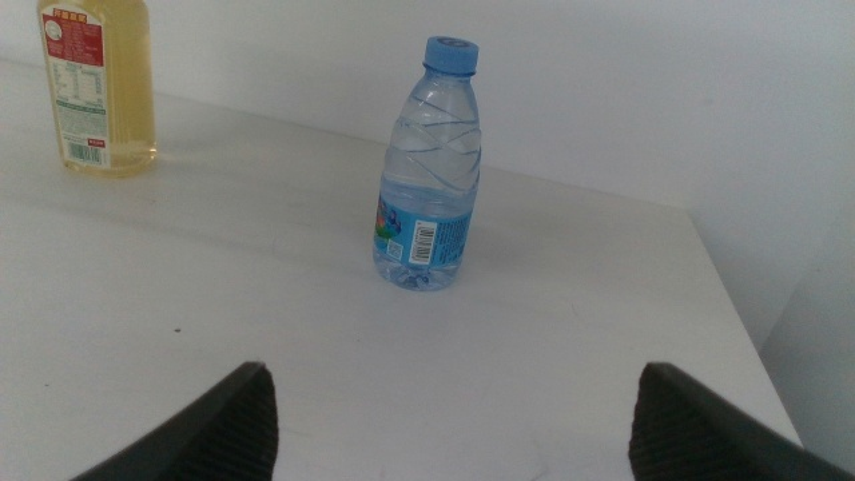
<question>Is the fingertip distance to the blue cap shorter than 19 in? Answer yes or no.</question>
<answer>Yes</answer>
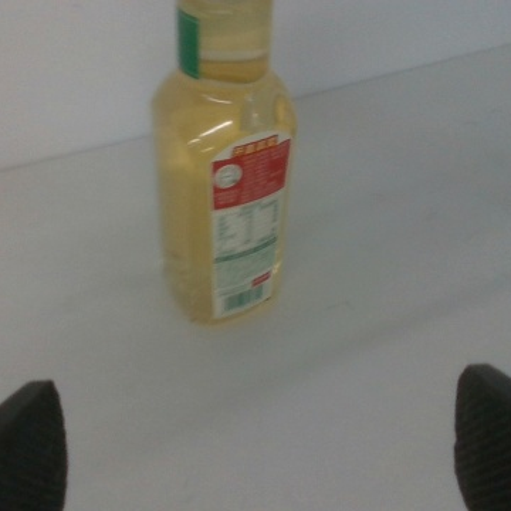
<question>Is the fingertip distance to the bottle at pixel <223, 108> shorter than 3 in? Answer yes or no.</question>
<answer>No</answer>
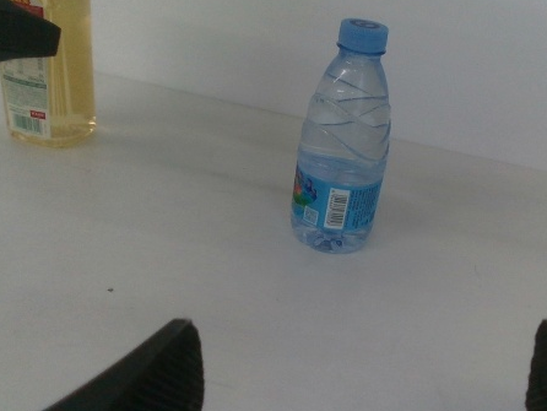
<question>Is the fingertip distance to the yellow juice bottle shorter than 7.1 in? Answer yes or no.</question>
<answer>No</answer>
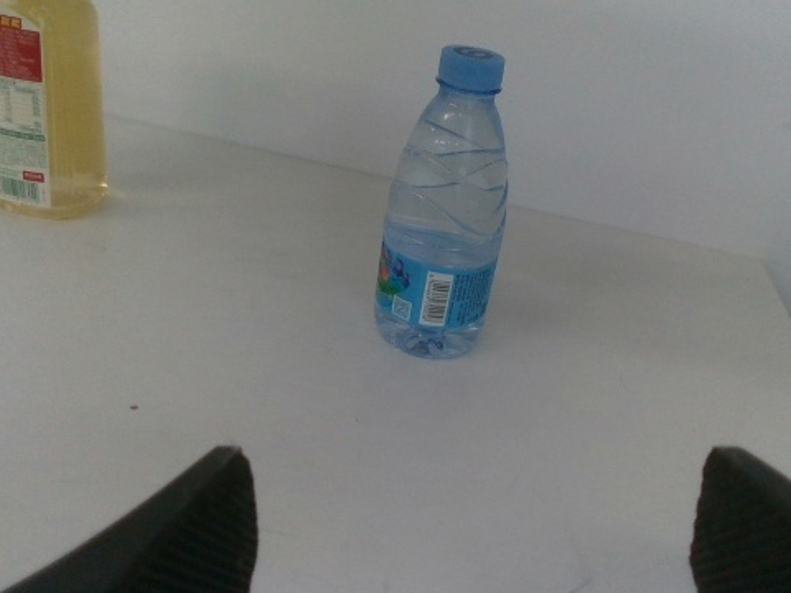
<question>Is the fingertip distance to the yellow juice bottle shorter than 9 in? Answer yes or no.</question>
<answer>No</answer>
